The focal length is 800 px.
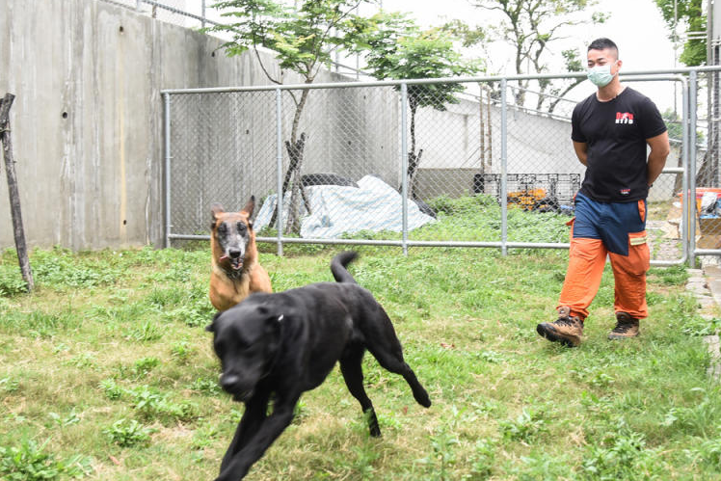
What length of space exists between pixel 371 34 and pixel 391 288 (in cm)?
694

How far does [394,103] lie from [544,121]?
3.26 m

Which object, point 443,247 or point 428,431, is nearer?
point 428,431

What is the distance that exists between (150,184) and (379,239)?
302cm

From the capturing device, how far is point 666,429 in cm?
326

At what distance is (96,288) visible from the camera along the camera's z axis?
6.91 meters

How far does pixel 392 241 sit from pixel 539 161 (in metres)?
8.18

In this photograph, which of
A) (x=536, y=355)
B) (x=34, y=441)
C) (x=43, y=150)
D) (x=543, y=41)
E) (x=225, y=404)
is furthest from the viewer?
(x=543, y=41)

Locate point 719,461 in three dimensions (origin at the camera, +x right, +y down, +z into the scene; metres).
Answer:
(1.24, 0.76, 2.71)

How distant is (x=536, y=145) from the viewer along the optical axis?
668 inches

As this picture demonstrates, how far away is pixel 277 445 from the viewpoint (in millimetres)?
3279

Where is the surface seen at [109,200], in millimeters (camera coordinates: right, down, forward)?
(-2984, -479, 9611)

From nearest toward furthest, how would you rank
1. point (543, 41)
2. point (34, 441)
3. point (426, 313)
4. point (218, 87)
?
point (34, 441), point (426, 313), point (218, 87), point (543, 41)

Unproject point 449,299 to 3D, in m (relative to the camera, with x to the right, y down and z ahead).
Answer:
(0.74, 0.49, 6.57)

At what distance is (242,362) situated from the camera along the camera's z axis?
2.45 meters

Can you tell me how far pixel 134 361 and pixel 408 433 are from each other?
181 cm

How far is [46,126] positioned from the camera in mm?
8604

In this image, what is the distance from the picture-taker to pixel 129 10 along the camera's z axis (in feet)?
32.7

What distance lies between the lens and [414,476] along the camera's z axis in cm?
293

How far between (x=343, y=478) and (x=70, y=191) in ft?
22.7

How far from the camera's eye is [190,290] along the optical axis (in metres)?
6.44

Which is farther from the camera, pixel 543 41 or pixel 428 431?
pixel 543 41
